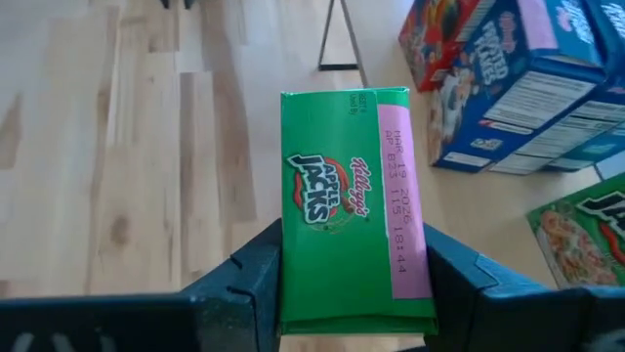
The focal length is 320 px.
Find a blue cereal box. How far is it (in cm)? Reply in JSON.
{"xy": [528, 67], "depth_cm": 16.6}
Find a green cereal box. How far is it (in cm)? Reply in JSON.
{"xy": [356, 291], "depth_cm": 7.6}
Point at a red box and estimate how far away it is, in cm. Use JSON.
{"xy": [441, 23], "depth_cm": 25.8}
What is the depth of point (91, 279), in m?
0.330
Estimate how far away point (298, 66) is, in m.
0.488
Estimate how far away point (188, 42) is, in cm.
47.7
